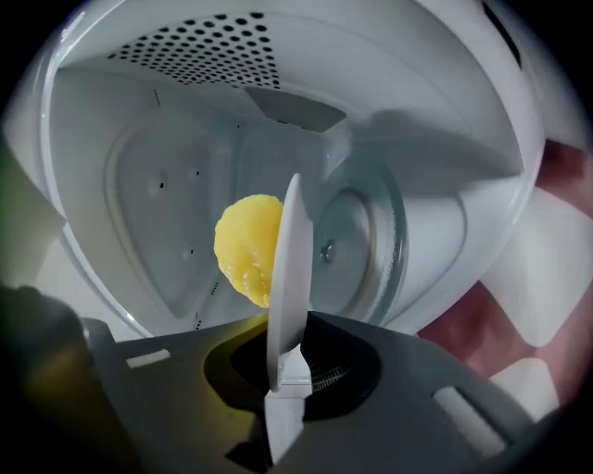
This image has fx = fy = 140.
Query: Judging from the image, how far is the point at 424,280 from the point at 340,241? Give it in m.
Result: Approximately 0.100 m.
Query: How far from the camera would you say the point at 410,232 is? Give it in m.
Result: The point at 410,232 sits about 0.069 m away.
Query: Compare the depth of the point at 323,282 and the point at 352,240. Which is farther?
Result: The point at 323,282.
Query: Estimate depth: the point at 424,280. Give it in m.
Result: Close to 0.059 m.
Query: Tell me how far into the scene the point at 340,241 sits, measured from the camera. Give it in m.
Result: It's 0.155 m away.
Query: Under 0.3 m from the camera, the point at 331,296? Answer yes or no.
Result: yes
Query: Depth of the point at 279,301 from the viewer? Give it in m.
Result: I'd say 0.067 m.
